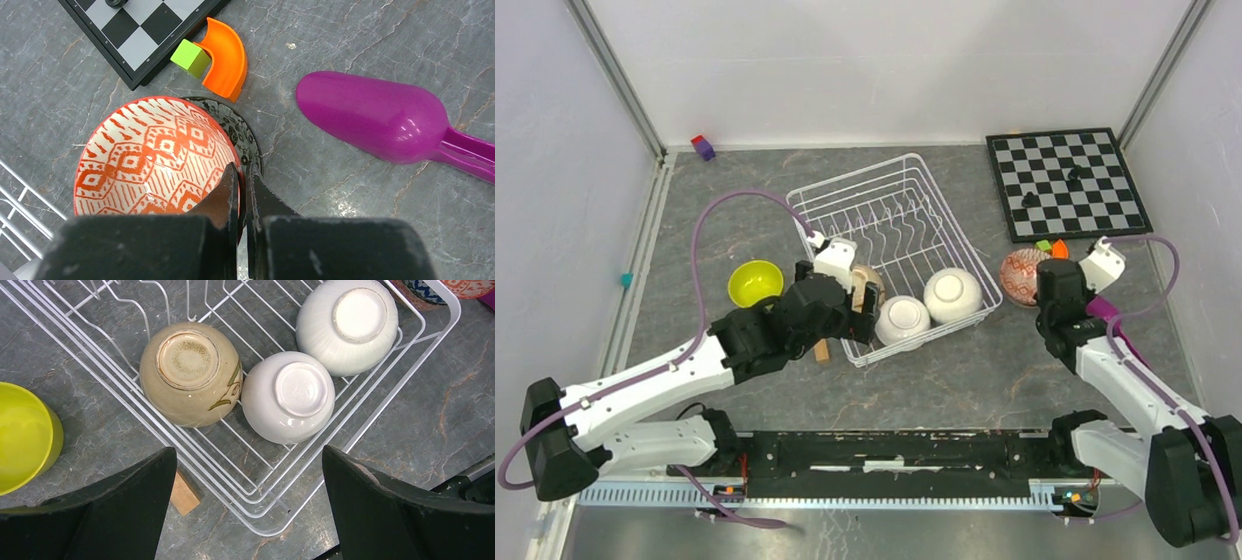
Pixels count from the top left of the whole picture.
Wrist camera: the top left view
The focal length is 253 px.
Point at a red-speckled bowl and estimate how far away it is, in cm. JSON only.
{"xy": [151, 157], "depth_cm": 18.6}
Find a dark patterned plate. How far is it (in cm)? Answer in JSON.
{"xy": [236, 125], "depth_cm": 18.4}
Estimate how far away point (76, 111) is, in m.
0.29
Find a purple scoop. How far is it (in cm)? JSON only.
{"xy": [373, 120], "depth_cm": 18.7}
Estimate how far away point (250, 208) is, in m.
0.09
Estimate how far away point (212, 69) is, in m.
0.24
